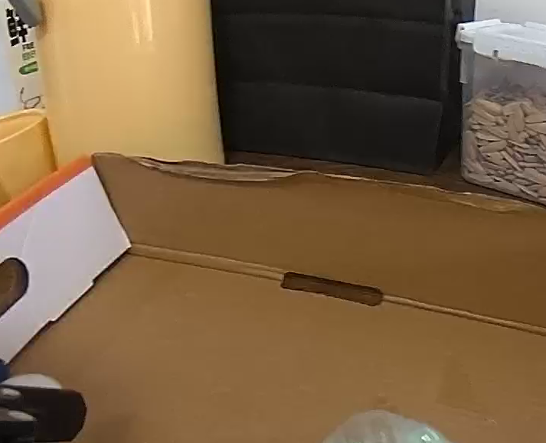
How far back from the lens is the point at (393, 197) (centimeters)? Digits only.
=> 27.1
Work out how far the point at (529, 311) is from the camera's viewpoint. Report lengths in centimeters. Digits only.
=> 26.2
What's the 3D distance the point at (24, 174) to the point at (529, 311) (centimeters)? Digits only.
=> 38.1
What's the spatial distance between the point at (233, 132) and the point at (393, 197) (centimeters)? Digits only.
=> 27.9
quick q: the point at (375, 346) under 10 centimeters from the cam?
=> no
